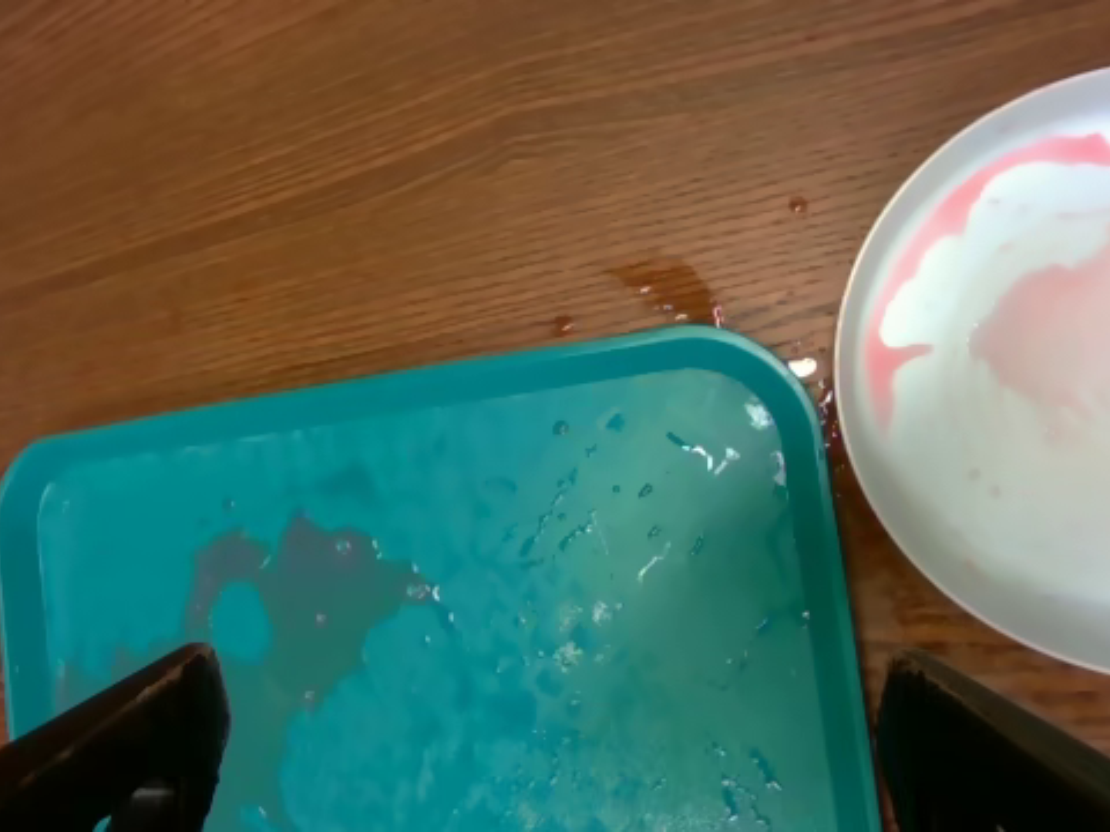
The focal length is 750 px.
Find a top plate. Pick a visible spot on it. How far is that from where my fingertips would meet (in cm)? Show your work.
Where the fingertips would meet: at (546, 688), depth ≈ 9.5 cm
Top plate: at (1099, 347), depth ≈ 24.6 cm
Ahead = object depth - fingertip depth = 24.6 - 9.5 = 15.1 cm
Right of the fingertips ≈ 18.2 cm
Down from the fingertips ≈ -5.6 cm
Total distance = sqrt(ahead^2 + right^2 + down^2) = sqrt(15.1^2 + 18.2^2 + (-5.6)^2) = 24.3 cm
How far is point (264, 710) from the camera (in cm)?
35.0
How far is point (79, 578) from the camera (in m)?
0.388
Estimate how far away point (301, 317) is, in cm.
35.2
